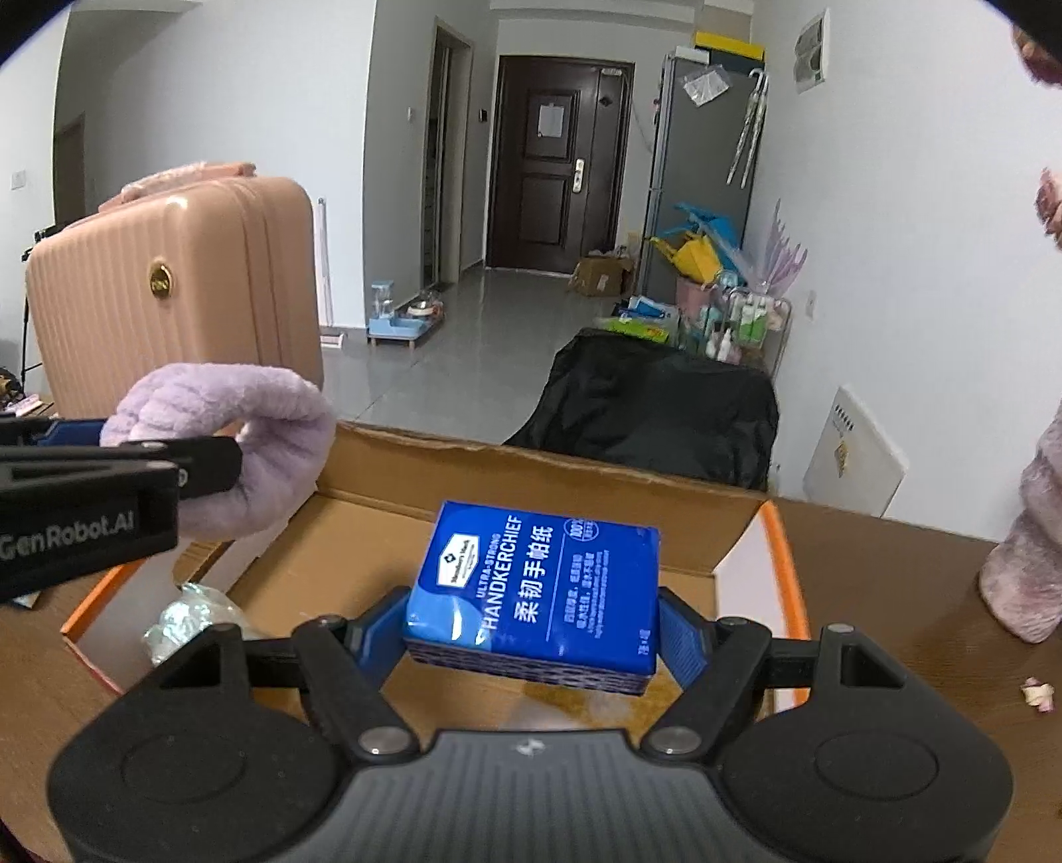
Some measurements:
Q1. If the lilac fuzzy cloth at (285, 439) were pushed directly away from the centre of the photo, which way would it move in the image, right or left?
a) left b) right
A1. a

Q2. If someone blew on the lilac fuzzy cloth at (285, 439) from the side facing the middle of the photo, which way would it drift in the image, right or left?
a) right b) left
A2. b

